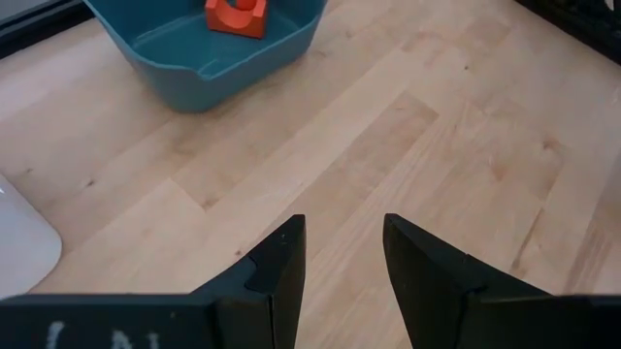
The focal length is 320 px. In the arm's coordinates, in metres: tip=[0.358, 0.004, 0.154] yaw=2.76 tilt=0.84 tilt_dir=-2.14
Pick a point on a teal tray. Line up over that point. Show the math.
Teal tray: at (227, 54)
Where the gripper would land: (287, 292)
Error right in the image ≈ -0.074 m
Error up in the image ≈ 0.243 m
Image right, in the arm's axes = (cos(yaw), sin(yaw)) = (cos(2.76), sin(2.76)) = (-0.928, 0.372)
Image up, in the arm's axes = (-sin(yaw), cos(yaw)) = (-0.372, -0.928)
Move = error right · image right + error up · image up = -0.074 · (-0.928, 0.372) + 0.243 · (-0.372, -0.928) = (-0.022, -0.253) m
New position = tip + move = (0.358, 0.004) + (-0.022, -0.253) = (0.336, -0.249) m
Length of the move = √((-0.022)² + (-0.253)²) = 0.254 m
Already lined up (within 0.02 m)? 0.254 ≥ 0.02, so no
